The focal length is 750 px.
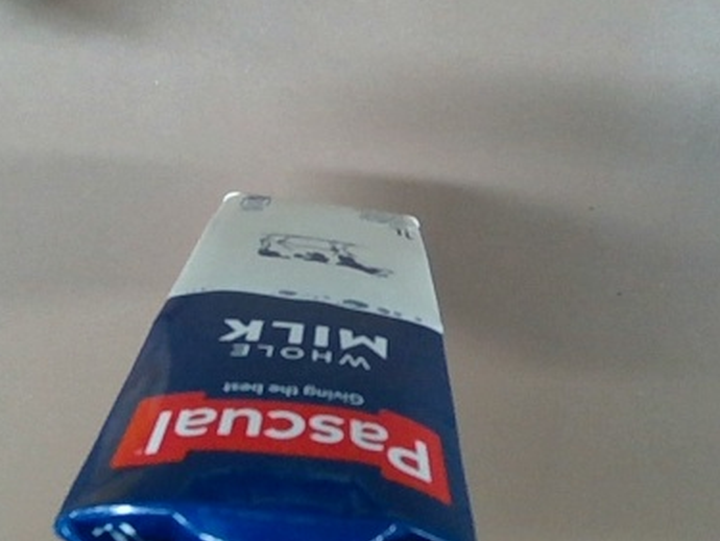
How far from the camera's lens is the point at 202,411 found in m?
0.13

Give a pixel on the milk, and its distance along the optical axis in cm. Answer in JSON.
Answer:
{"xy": [287, 419], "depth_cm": 13.1}

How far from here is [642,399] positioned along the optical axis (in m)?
0.49

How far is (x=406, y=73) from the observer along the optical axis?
16.79 inches

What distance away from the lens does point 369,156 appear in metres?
0.44

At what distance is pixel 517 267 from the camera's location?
1.514ft

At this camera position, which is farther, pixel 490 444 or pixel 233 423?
pixel 490 444

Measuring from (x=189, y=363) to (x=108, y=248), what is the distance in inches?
13.10

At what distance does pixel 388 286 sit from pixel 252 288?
3.4 centimetres

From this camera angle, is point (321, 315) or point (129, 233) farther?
point (129, 233)

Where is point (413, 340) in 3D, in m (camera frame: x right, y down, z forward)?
(0.012, 0.015, 0.164)

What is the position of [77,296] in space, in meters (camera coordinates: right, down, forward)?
(-0.178, 0.016, 0.463)

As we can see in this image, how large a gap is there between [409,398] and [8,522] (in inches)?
18.65

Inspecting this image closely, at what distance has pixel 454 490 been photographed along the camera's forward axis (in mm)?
124

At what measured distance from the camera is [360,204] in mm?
448

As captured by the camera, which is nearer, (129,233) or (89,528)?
(89,528)

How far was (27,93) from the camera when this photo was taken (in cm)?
42.5

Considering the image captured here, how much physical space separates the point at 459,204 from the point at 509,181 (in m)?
0.03
